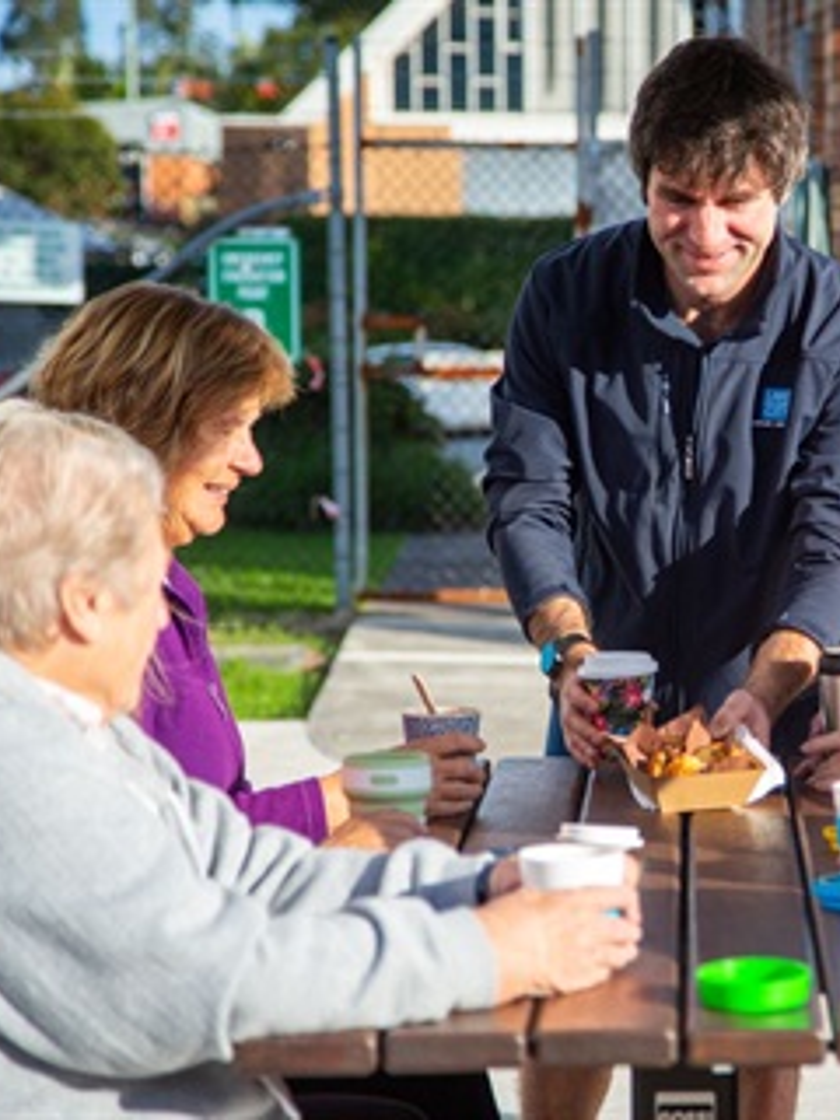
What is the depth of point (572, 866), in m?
2.852
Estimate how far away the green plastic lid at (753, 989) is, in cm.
263.7
